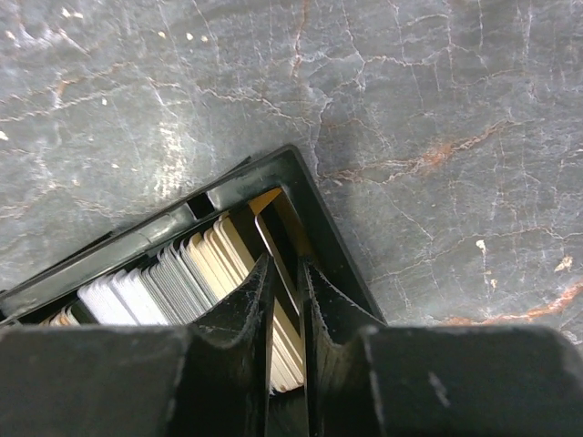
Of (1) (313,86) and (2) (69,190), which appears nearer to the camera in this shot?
(1) (313,86)

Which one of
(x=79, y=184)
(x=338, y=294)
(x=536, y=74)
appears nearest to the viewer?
(x=338, y=294)

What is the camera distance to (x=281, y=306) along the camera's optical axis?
153 millimetres

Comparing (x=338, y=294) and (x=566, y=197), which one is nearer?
(x=338, y=294)

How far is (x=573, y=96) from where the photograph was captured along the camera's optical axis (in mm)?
171

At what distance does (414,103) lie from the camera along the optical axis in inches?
6.90

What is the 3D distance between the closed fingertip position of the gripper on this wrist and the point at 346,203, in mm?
59

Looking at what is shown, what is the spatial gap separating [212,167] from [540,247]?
0.183m

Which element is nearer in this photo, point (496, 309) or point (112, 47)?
point (112, 47)

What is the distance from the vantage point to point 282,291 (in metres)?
0.152

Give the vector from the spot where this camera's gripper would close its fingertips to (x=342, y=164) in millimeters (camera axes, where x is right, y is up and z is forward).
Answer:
(29, 46, 36)

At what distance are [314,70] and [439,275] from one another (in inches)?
5.09

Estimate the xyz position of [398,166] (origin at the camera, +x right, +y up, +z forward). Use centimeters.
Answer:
(5.6, 2.8, 18.4)

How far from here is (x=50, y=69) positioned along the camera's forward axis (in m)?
0.179

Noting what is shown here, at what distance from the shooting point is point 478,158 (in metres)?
0.181

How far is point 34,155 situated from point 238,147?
0.112m

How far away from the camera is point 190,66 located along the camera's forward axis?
0.176m

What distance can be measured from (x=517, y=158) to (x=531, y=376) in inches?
7.16

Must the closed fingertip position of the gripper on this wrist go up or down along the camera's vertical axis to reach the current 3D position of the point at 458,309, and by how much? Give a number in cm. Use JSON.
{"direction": "down", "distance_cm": 3.4}

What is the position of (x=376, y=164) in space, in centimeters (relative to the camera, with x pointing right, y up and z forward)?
(4.5, 2.9, 18.4)

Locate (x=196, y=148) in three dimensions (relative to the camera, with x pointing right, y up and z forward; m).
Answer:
(-0.049, 0.037, 0.187)

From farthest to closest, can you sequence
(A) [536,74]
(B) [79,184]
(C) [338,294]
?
(B) [79,184], (A) [536,74], (C) [338,294]

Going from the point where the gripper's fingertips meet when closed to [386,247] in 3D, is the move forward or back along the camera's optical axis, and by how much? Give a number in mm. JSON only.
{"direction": "forward", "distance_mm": 47}

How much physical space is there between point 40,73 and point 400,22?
18.0 centimetres

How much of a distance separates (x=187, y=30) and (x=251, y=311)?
147 mm

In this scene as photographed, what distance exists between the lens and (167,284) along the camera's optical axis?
154 millimetres

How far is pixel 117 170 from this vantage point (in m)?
0.192
